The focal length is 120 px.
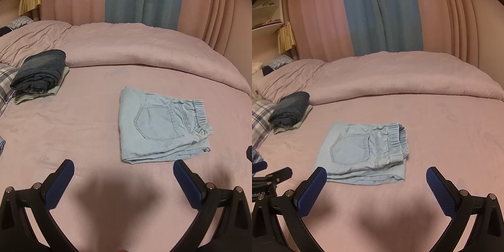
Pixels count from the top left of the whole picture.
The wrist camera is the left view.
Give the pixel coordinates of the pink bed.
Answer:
(86, 126)

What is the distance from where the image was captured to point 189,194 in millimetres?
73

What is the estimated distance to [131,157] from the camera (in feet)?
0.778

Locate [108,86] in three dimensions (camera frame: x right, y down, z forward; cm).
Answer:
(-5.3, -12.0, 35.1)

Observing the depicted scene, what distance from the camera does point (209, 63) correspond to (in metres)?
0.445

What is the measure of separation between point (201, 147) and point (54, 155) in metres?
0.356

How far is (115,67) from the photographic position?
1.375ft

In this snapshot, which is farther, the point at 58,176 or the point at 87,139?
the point at 87,139

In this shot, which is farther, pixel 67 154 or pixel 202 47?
pixel 202 47

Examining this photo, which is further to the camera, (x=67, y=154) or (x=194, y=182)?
(x=67, y=154)

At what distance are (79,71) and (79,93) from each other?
0.131 metres

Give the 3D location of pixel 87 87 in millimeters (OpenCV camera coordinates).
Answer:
(-116, -120, 344)

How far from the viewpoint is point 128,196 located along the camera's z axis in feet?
0.687

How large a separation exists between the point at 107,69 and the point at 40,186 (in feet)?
1.426

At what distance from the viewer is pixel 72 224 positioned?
162mm

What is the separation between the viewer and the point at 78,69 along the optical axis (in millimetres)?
406

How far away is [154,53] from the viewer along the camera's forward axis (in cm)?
40.4

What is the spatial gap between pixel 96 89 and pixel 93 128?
12.9 centimetres
